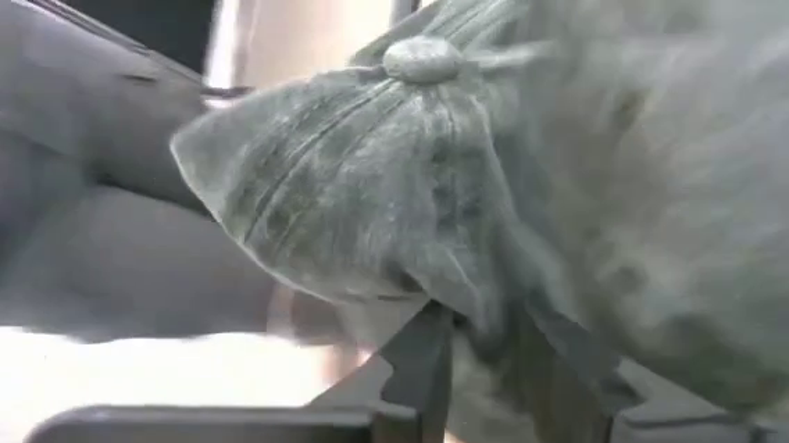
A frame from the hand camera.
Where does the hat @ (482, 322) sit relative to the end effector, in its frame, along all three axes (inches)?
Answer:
left by 0.1 inches, up by 0.2 inches, back by 0.3 inches
